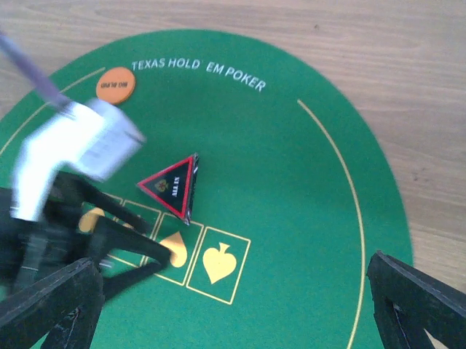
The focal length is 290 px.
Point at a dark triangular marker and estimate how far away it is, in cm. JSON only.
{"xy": [172, 185], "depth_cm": 26.8}
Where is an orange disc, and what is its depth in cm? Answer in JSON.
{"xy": [115, 85], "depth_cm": 32.9}
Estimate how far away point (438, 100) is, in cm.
25.3
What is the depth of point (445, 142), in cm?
24.1
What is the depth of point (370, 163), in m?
0.25
